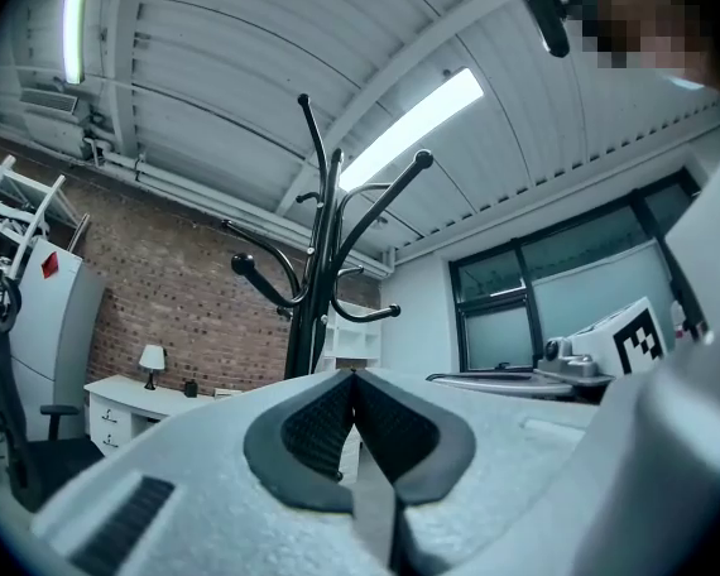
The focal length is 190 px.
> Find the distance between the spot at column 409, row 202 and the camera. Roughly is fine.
2.0 m
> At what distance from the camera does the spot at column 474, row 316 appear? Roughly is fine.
2.3 m
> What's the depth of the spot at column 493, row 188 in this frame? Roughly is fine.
1.7 m
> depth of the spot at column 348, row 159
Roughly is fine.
1.5 m
